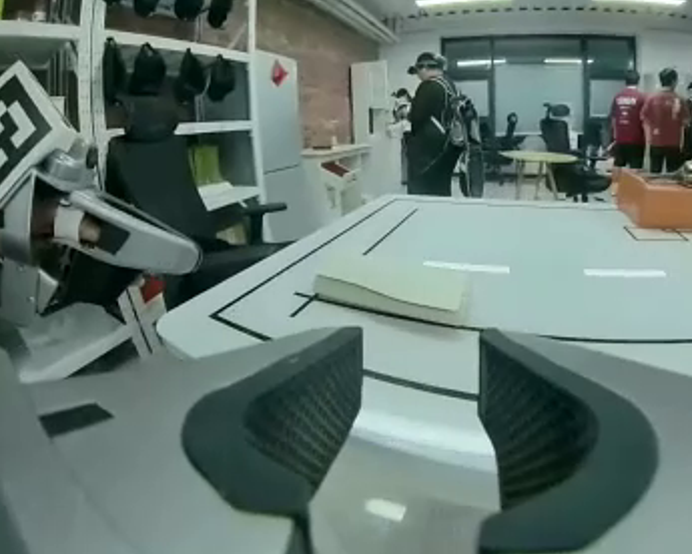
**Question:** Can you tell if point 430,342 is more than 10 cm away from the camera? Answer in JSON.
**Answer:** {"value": true}

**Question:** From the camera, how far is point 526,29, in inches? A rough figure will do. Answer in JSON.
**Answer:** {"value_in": 114}

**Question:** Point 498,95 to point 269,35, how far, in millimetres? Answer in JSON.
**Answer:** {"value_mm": 3394}

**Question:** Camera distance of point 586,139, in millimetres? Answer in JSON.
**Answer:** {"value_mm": 3306}

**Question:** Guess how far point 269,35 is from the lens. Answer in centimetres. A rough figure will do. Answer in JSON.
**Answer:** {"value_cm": 237}

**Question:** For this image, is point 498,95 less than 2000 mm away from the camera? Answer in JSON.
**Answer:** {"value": false}

